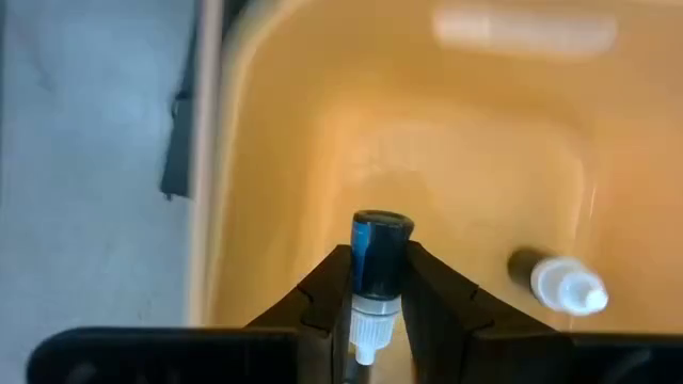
**Please report the distance between the lens and the white cap at (560, 283). Give it in cm.**
11.5

**Tell me the distance from the camera to the dark blue bottle at (380, 256). Give it in cm.**
9.0

**Please tell me the depth of the point at (403, 90) as seen from the camera. Give it in cm.**
14.1

**Need depth of the point at (546, 58) from the camera. Give it in cm.**
15.1

**depth from camera for the point at (498, 63)
Give it in cm.**
13.0

**What's the distance to the point at (492, 179) from the camera position, in cm?**
15.2

**Distance from camera to the point at (356, 109): does it exceed 9.4 cm? True or false?**
true

**please estimate depth for the point at (589, 261)
Give it in cm.**
14.7

